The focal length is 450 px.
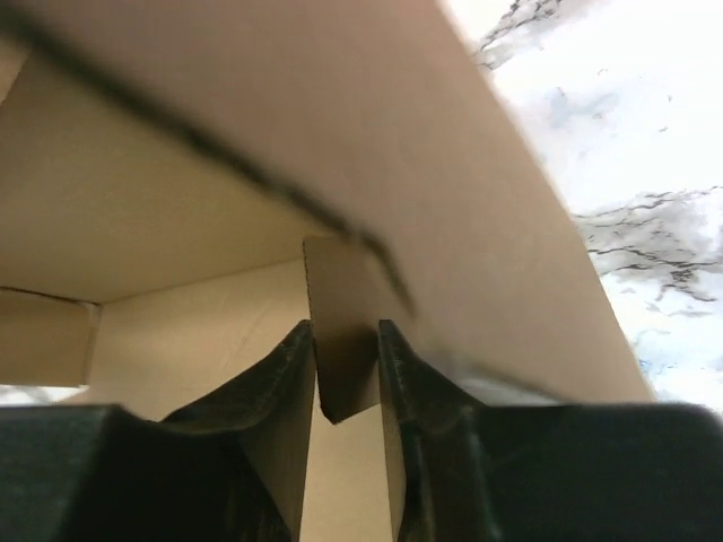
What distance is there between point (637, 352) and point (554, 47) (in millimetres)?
114

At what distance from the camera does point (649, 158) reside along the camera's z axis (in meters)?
0.148

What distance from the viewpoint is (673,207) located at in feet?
0.478

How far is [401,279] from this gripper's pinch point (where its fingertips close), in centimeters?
2.9

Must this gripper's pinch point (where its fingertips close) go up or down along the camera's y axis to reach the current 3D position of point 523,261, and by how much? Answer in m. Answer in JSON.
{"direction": "up", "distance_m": 0.024}

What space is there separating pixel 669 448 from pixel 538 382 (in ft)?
0.451

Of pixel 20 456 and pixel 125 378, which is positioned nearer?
pixel 20 456

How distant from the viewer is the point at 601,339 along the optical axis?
0.515 feet

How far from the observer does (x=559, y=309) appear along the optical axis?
6.31 inches

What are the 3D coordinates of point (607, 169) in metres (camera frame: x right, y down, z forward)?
(0.085, -0.036, 0.155)

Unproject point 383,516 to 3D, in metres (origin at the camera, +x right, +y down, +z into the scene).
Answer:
(0.009, 0.112, 0.203)

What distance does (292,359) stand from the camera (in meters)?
0.107

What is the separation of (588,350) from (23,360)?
32.3 centimetres

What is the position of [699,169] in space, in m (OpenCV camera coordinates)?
(0.108, -0.033, 0.142)

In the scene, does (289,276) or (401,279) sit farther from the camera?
(289,276)

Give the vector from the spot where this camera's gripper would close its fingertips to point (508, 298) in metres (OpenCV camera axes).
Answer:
(0.059, -0.010, 0.014)

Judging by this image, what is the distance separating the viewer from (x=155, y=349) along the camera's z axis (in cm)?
27.5

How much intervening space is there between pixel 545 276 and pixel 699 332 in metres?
0.051

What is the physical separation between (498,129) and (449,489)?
0.153 meters

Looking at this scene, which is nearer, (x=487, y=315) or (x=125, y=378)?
(x=487, y=315)

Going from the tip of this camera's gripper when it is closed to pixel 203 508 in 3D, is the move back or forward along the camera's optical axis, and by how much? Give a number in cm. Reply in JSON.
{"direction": "back", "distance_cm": 9.3}

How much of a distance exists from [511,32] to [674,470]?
0.177 meters

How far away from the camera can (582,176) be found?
0.522ft

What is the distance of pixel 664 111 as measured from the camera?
0.145 meters

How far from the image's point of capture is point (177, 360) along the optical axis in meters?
0.264

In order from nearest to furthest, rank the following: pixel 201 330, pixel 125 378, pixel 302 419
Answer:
pixel 302 419
pixel 201 330
pixel 125 378

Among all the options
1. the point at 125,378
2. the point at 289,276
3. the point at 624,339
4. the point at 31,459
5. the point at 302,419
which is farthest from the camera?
the point at 125,378
